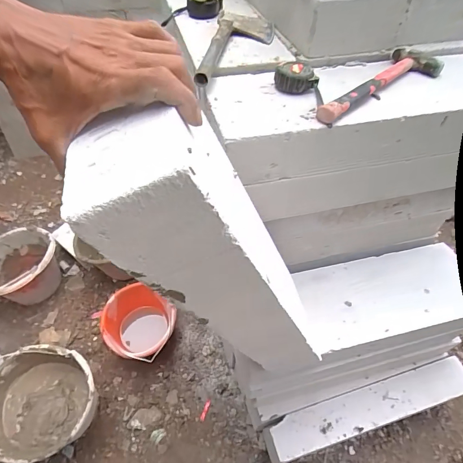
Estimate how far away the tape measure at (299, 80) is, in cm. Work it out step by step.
Opposite edges: (273, 78), (318, 78)
Physical size across the line of sight ≈ 7.6 cm
Size in the image = 318 - 273 = 45 px
Focal length ≈ 350 px
Distance from the camera = focal length * physical size / size in the image = 350 * 7.6 / 45 = 59.1 cm
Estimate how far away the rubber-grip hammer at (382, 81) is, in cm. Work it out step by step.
Opposite edges: (316, 117), (440, 60)
Physical size across the line of sight ≈ 22.7 cm
Size in the image = sqrt((440 - 316)^2 + (117 - 60)^2) = 136 px
Distance from the camera = focal length * physical size / size in the image = 350 * 22.7 / 136 = 58.4 cm
